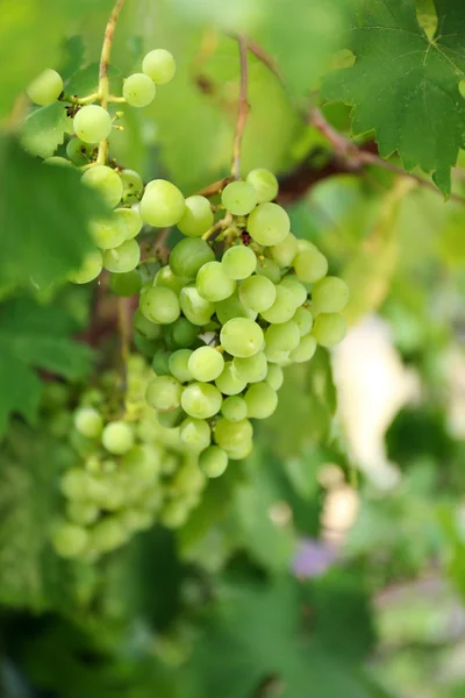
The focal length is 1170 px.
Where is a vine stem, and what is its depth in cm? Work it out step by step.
Pixel: (241, 107)
Edges: (236, 178), (244, 36)
Size in the image = √((244 - 236)² + (178 - 36)²) = 142 px
Actual size ≈ 6.1 cm
Distance from the camera = focal length · actual size / size in the image = 1170 · 6.1 / 142 = 50.3 cm
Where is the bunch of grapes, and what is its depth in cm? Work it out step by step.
Pixel: (230, 313)
Edges: (209, 476), (251, 171)
Size in the image = √((251 - 209)² + (476 - 171)²) = 308 px
Actual size ≈ 12.7 cm
Distance from the camera = focal length · actual size / size in the image = 1170 · 12.7 / 308 = 48.2 cm
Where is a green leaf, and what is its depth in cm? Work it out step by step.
Pixel: (44, 130)
Edges: (29, 152), (62, 104)
Size in the image = √((62 - 29)² + (152 - 104)²) = 58 px
Actual size ≈ 2.3 cm
Distance from the camera = focal length · actual size / size in the image = 1170 · 2.3 / 58 = 46.4 cm
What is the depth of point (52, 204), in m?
0.36
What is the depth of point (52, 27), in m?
0.34
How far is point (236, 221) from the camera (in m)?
0.47
